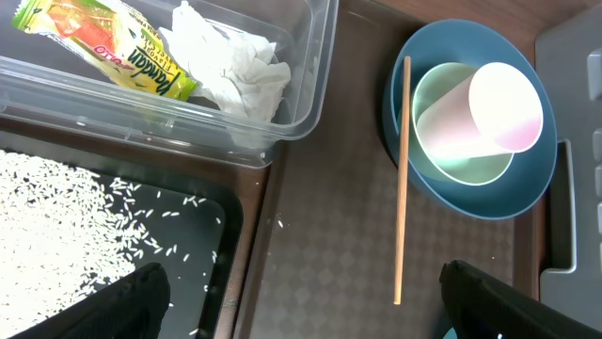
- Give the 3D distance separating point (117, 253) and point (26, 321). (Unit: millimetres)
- approx. 66 mm
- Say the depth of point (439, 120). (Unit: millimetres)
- approx. 278 mm
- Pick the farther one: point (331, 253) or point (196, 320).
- point (331, 253)
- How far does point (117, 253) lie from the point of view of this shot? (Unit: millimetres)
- approx. 226 mm
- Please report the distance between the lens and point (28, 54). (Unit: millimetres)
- approx. 230 mm
